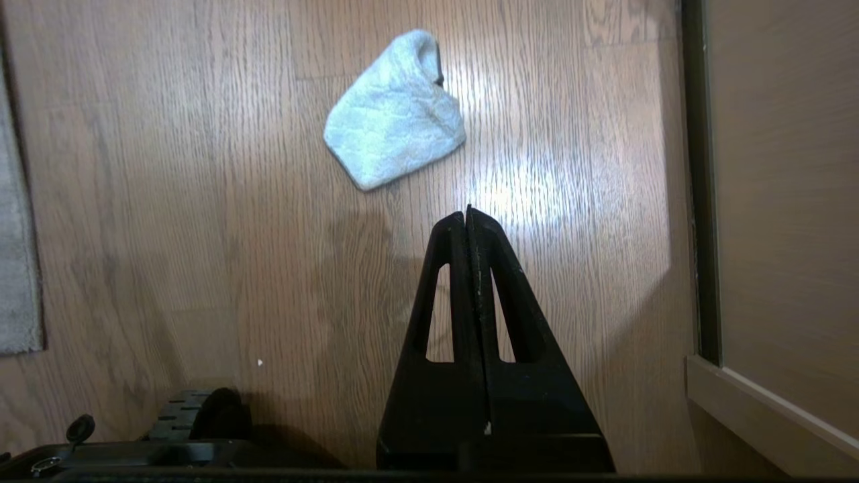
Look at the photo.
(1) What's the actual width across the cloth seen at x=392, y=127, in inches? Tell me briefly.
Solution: The real-world width of the cloth seen at x=392, y=127 is close to 6.4 in.
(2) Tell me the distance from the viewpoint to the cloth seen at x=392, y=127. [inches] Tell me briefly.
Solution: The depth of the cloth seen at x=392, y=127 is 20.9 in.
